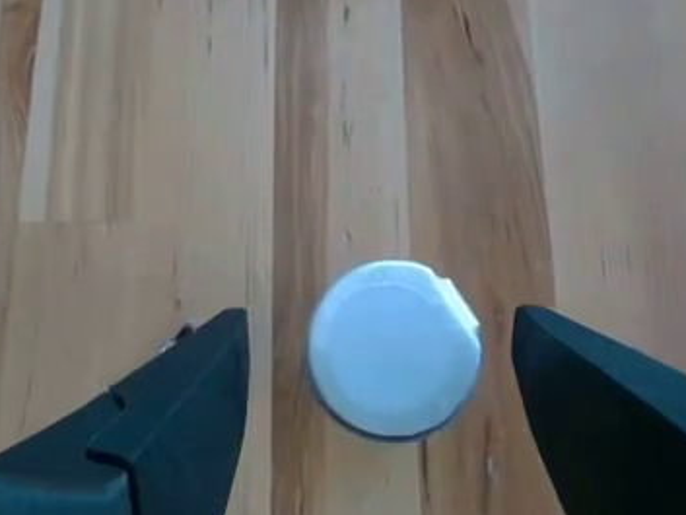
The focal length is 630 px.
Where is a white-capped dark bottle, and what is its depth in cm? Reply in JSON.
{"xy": [397, 350], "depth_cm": 9.8}
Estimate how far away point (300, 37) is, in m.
0.221
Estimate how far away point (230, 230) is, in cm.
20.6
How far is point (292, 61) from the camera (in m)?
0.219
